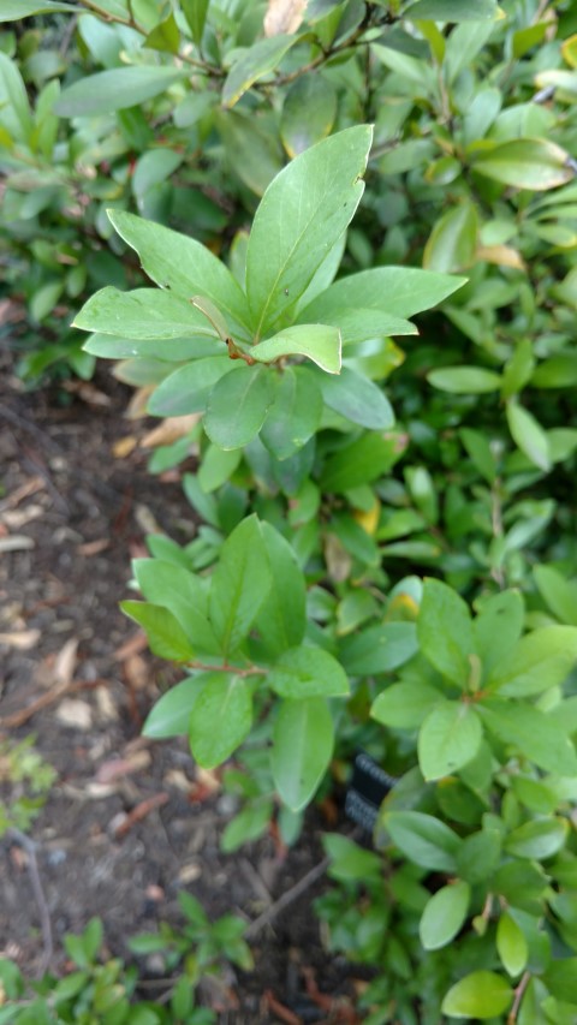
Question: Tell which is farther away: the black plant tag or the young leaf near (304, 221).
Answer: The black plant tag is farther.

Question: Please compute the straight-line distance between the twig near (36, 894) and the young leaf near (304, 221).
Answer: Straight line: 581 mm.

Question: In the real world, how long is the young leaf near (304, 221)?
Answer: I'd put the young leaf near (304, 221) at 77 mm.

Question: Estimate the young leaf near (304, 221)'s real width, not how big it looks in the image.
Answer: Somewhere near 28 mm.

